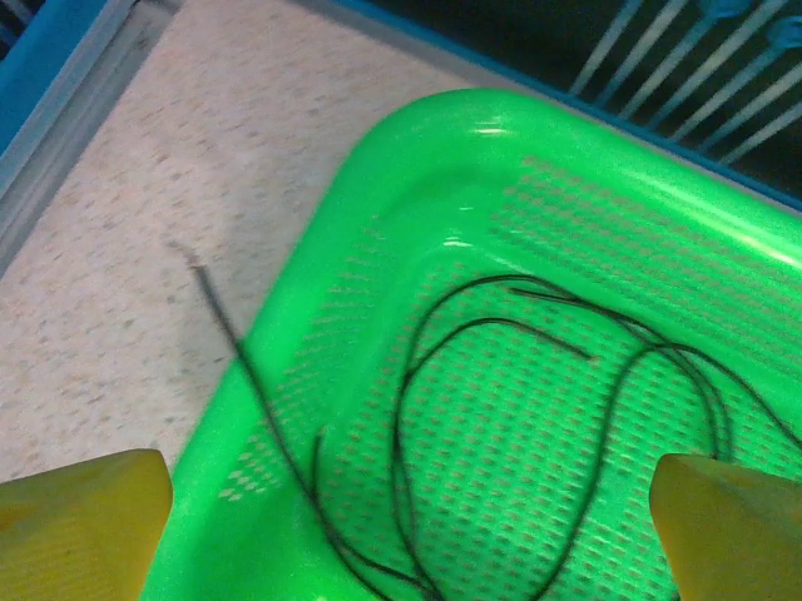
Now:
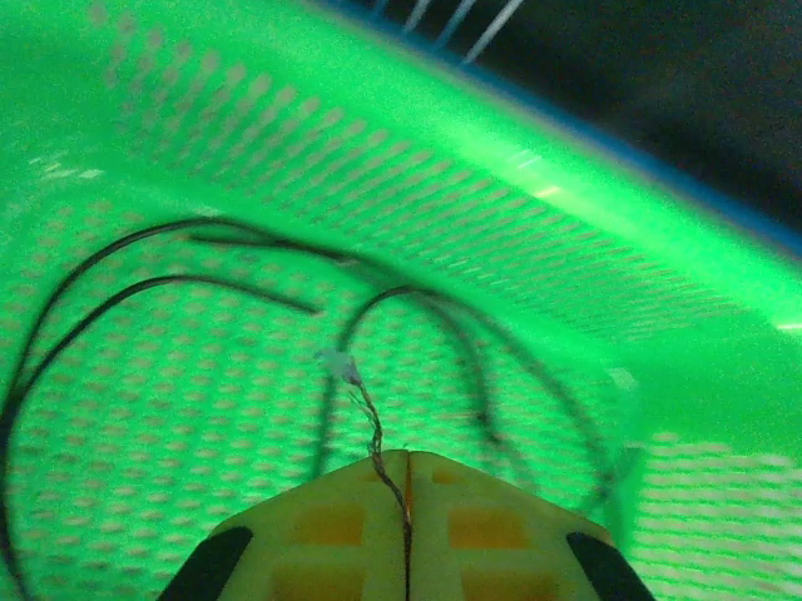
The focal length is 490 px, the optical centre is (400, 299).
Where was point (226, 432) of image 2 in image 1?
[529, 434]
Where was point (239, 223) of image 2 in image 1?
[547, 283]
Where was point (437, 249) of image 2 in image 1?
[706, 315]
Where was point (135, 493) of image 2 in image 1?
[468, 466]
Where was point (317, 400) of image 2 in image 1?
[595, 421]
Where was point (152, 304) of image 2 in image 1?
[487, 335]
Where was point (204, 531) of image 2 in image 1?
[511, 504]
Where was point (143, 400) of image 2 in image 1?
[477, 401]
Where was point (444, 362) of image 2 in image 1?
[696, 408]
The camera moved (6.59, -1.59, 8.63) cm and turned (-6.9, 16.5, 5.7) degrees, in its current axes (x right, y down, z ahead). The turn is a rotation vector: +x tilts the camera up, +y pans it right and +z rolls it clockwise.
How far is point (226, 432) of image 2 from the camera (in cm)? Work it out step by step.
In image 1: (529, 434)
Lens distortion: small
Without the rotation = (529, 434) rotated by (6.9, -16.5, -5.7) degrees = (393, 363)
Disparity in x = 393 − 226 = 167 px
Pixels from centre = 393 − 400 = -7 px
Depth = (focal length × move right − pixels from centre × move ahead) ÷ disparity = (490 × 6.59 − (-7) × 8.63) ÷ 167 = (3229.1 − (-60.41)) ÷ 167 = 3289.51 ÷ 167 = 19.7 cm
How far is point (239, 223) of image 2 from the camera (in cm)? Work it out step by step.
In image 1: (547, 283)
Lens distortion: small
Without the rotation = (547, 283) rotated by (6.9, -16.5, -5.7) degrees = (398, 218)
Disparity in x = 398 − 239 = 159 px
Pixels from centre = 398 − 400 = -2 px
Depth = (focal length × move right − pixels from centre × move ahead) ÷ disparity = (490 × 6.59 − (-2) × 8.63) ÷ 159 = (3229.1 − (-17.26)) ÷ 159 = 3246.36 ÷ 159 = 20.4 cm
